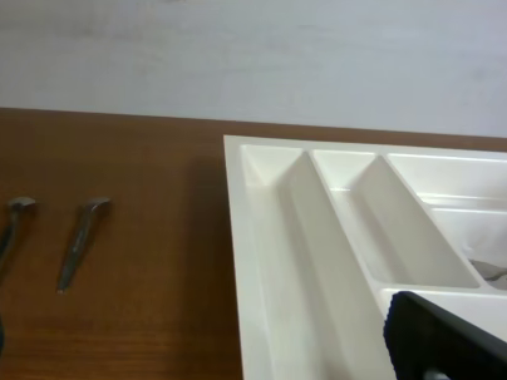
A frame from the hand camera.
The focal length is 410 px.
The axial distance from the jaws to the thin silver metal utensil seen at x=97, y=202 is 292 mm.
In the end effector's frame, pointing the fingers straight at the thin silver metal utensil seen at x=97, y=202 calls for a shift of 103 mm left and 141 mm down.
